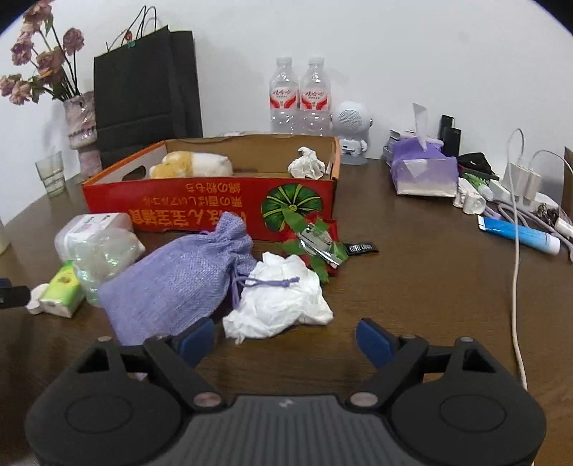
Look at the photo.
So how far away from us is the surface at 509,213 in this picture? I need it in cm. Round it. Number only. 35
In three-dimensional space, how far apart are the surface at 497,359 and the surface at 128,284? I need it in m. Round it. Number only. 0.29
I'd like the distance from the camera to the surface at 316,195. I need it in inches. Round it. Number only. 9
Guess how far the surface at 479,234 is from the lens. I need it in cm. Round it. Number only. 30
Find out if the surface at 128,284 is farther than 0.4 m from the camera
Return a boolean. False
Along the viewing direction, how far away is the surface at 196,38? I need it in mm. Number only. 439
